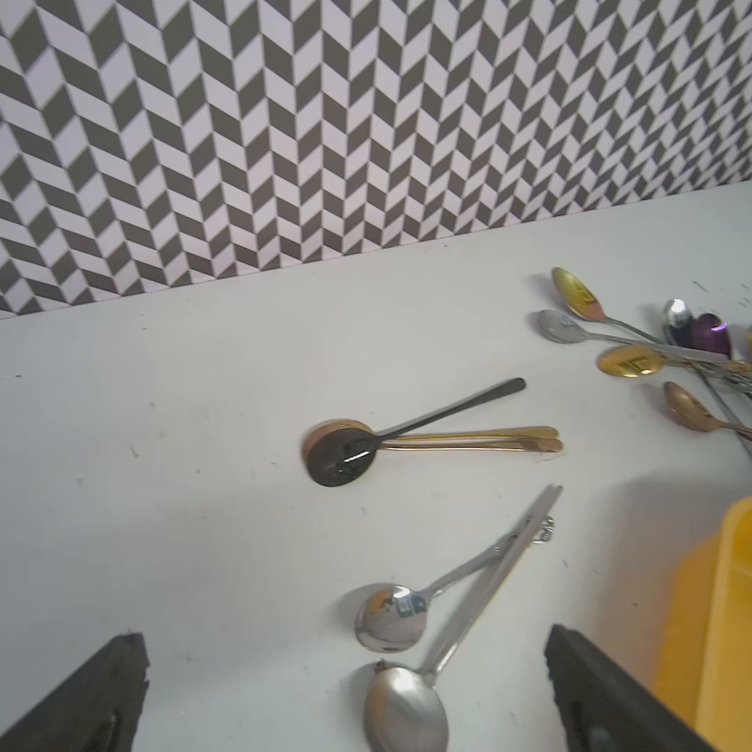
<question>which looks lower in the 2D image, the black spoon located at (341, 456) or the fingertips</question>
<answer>The fingertips.</answer>
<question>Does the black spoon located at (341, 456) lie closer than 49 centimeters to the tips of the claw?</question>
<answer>Yep.</answer>
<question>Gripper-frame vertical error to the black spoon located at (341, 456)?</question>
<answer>Down by 9.5 centimeters.</answer>
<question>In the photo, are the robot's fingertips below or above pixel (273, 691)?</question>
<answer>Above.</answer>
